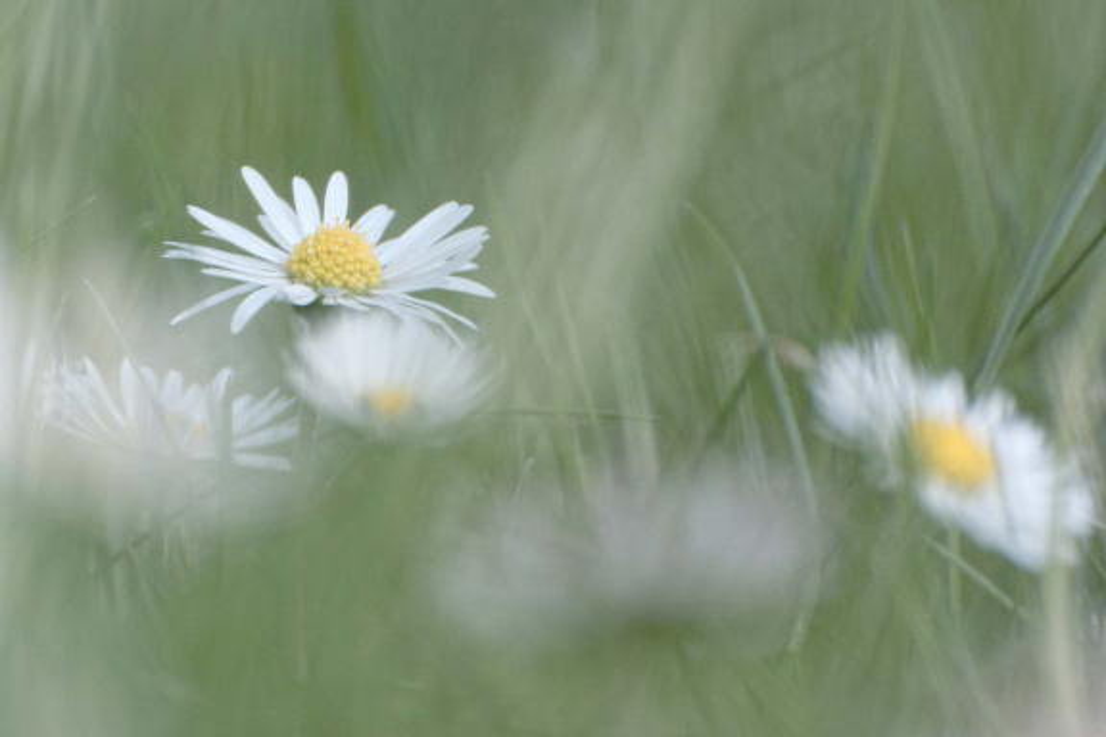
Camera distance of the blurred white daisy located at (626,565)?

13.3 cm

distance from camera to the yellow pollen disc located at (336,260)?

16.0 cm

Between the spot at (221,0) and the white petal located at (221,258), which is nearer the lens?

The white petal located at (221,258)

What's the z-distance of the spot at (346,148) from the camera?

19.3 cm

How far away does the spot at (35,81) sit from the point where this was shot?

17.2 cm

